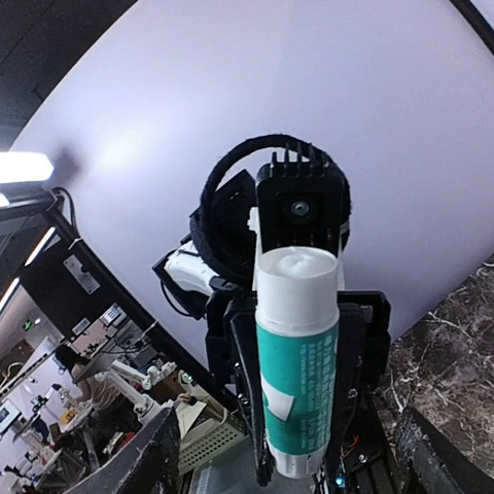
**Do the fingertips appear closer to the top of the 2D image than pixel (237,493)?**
Yes.

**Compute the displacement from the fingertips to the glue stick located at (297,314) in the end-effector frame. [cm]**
Right by 0.2 centimetres, up by 3.4 centimetres, forward by 1.1 centimetres.

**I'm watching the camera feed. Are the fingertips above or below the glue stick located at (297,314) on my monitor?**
Below.

